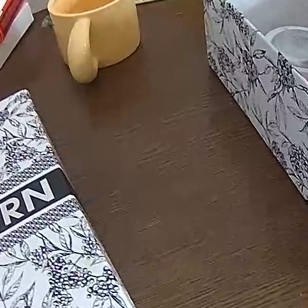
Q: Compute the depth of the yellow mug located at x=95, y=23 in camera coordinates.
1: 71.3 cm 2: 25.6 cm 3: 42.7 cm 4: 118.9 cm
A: 3
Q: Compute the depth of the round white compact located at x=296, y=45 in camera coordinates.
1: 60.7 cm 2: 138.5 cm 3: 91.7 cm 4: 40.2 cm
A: 4
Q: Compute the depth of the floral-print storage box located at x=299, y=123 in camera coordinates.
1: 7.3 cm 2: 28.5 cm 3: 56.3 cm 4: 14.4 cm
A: 2
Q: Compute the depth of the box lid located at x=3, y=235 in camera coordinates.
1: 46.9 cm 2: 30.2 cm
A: 2
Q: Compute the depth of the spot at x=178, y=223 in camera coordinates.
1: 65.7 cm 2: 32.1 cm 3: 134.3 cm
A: 2
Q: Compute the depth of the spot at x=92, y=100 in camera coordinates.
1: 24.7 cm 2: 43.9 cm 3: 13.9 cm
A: 2
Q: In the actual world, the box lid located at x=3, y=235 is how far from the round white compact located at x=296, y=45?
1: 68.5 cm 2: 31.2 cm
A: 2
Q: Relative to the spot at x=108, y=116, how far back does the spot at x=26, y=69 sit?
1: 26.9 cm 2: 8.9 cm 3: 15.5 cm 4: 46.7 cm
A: 2
